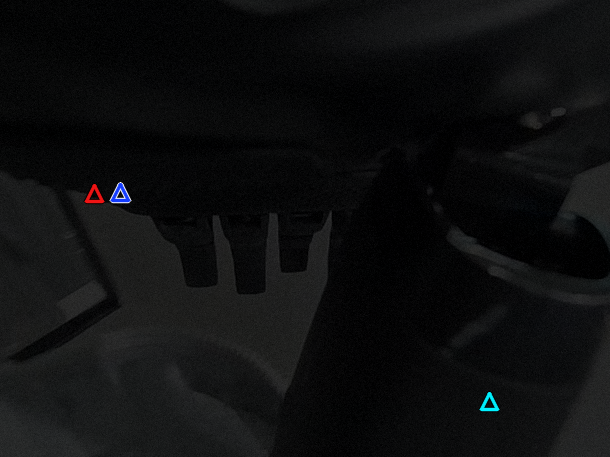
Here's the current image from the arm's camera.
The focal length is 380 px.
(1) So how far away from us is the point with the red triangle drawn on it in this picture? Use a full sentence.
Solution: The point with the red triangle drawn on it sits 7.4 cm from the camera.
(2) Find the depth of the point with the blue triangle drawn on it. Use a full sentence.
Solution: The point with the blue triangle drawn on it lies at roughly 7.4 cm from the camera.
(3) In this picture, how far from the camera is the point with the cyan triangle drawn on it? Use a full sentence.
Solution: By my estimate, the point with the cyan triangle drawn on it is 6.0 cm from the camera.
